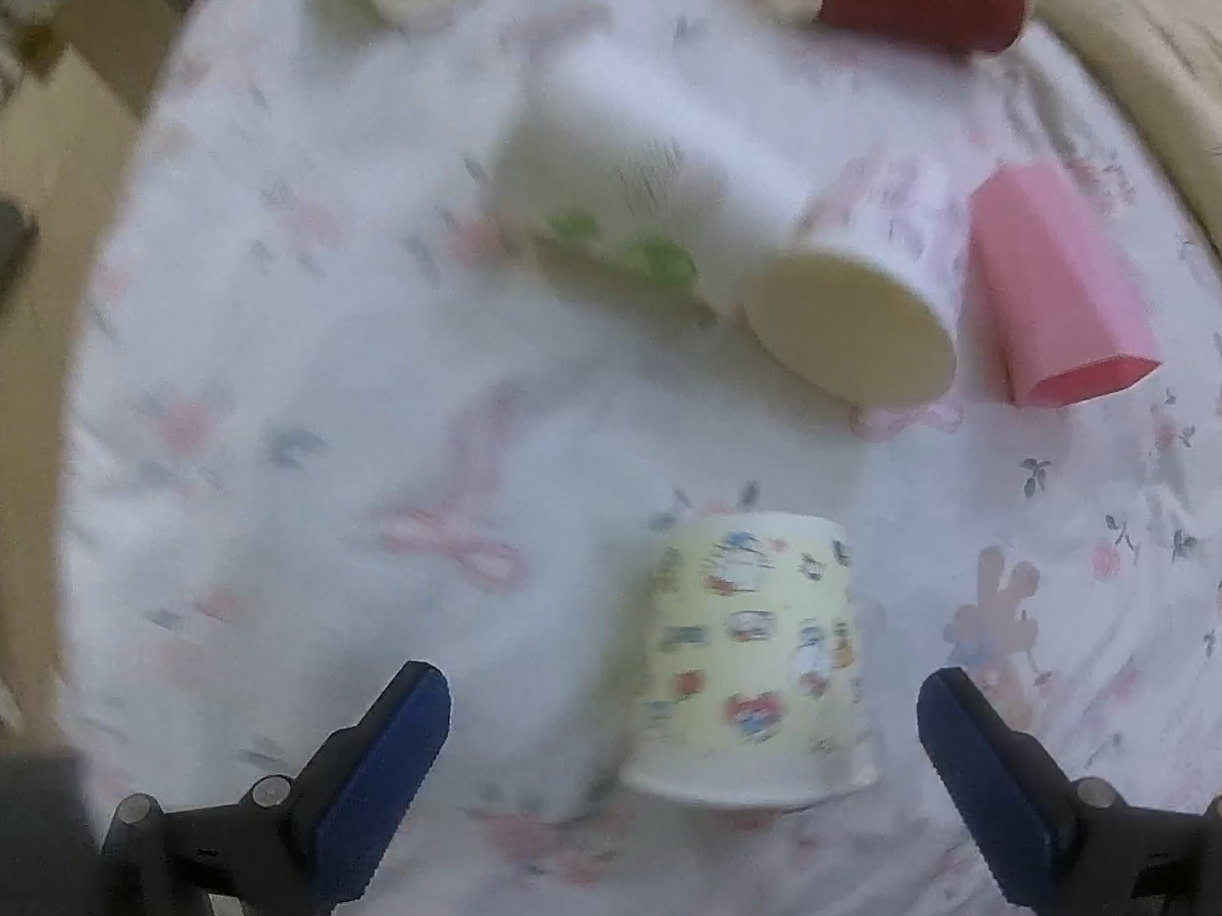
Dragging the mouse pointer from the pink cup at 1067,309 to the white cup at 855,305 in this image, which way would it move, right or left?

left

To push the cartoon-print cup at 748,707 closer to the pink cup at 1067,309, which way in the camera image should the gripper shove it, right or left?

right

